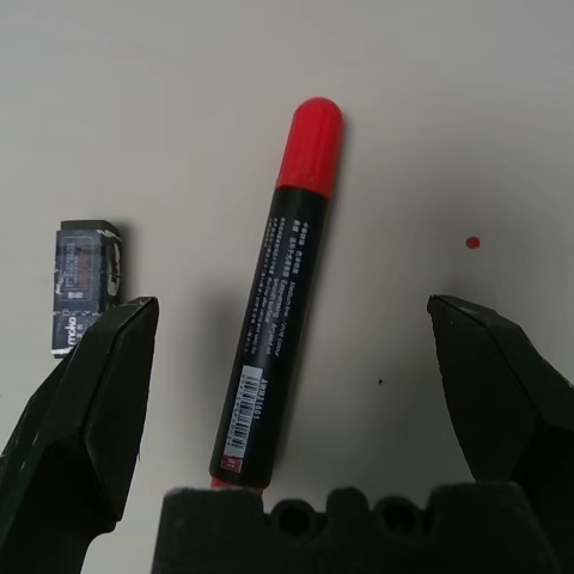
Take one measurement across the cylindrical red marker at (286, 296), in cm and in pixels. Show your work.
True span ≈ 1.8 cm
Edge pixels: (252, 288), (310, 302)
Span in the image = √((310 - 252)² + (302 - 288)²) = 60 px
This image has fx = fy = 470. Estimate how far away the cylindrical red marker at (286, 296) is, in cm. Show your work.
Depth = focal length × true span / span in the image = 470 × 1.8 / 60 = 14.1 cm
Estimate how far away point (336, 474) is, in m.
0.145
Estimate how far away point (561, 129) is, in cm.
14.8
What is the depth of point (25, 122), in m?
0.160
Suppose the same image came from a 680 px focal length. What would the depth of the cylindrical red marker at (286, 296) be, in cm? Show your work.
Depth = focal length × true span / span in the image = 680 × 1.8 / 60 = 20.4 cm
